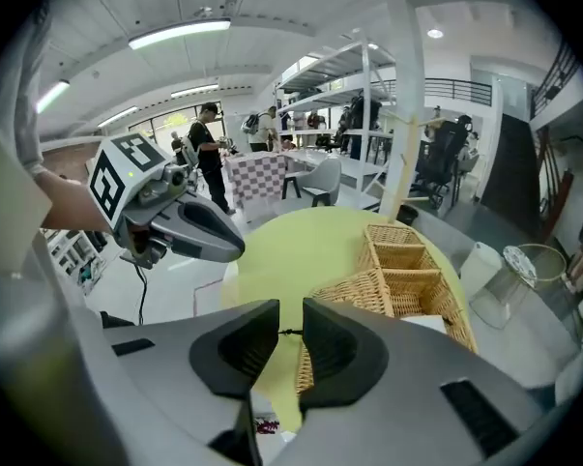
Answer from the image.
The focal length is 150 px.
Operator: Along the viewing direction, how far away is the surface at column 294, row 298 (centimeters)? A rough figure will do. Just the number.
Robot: 27
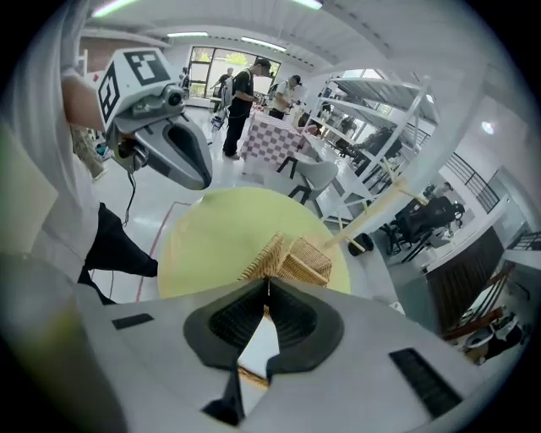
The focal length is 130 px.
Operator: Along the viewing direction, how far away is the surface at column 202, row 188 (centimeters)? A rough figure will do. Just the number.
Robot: 15
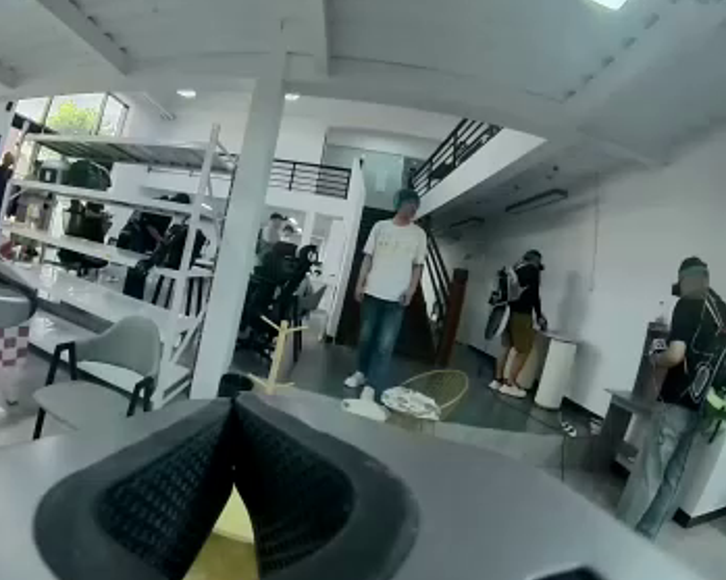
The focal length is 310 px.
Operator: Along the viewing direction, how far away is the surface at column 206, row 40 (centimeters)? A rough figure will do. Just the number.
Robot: 184
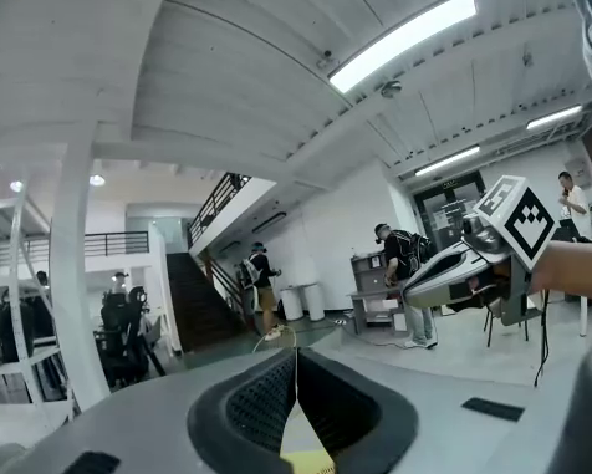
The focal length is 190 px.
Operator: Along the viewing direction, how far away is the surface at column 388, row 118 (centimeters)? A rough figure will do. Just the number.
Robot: 219
